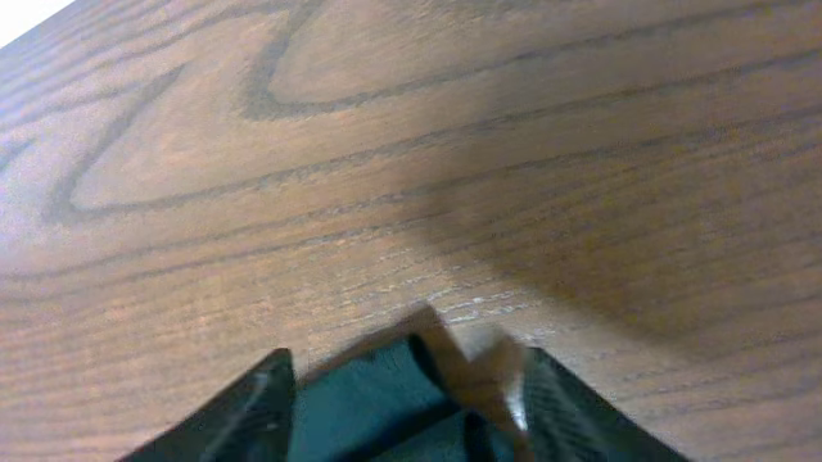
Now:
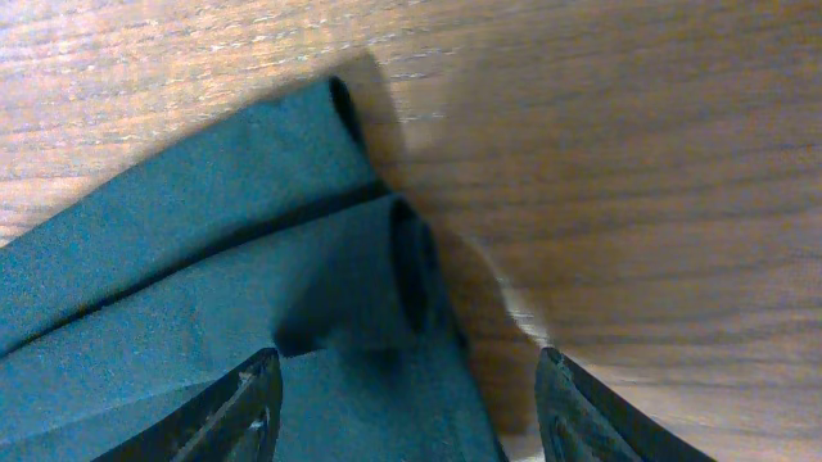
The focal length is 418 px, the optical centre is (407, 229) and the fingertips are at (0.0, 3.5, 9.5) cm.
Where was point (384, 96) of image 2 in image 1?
[448, 335]
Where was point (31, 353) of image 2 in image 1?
out of view
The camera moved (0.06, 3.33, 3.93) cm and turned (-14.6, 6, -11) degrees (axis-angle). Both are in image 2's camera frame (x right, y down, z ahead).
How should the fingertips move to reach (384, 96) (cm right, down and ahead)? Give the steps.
In image 1: (448, 335)
Lens distortion: small
Corrected for the turn = (448, 335) rotated by (14.6, -6, 11) degrees = (393, 228)
Disparity in y = 228 - 96 = 132 px
Pixels from centre = 228 - 229 = -1 px
Depth = (focal length × move down - pixels from centre × move ahead) / disparity = (418 × 3.33 - (-1) × 3.93) / 132 = (1391.94 - (-3.93)) / 132 = 1395.87 / 132 = 10.6 cm
Right of the camera = (x - centre x) × depth / focal length = (384 - 407) × 10.6 / 418 = -0.6 cm
Down from the camera = (y - centre y) × depth / focal length = (96 - 229) × 10.6 / 418 = -3.4 cm
Offset = (right, down, depth) - fingertips = (-0.6, -3.4, 10.6) - (0.0, 3.5, 9.5) = (-0.6, -6.9, 1.1) cm
Between the fingers? no
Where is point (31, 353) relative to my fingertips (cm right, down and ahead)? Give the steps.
In image 1: out of view, so can't triangulate
Estimated depth ≈ 14.4 cm
Right of the camera = (x - centre x) × depth / focal length = (31 - 407) × 14.4 / 418 = -13.0 cm
Down from the camera = (y - centre y) × depth / focal length = (353 - 229) × 14.4 / 418 = 4.3 cm
Offset = (right, down, depth) - fingertips = (-13.0, 4.3, 14.4) - (0.0, 3.5, 9.5) = (-13.0, 0.8, 4.9) cm
Between the fingers? no
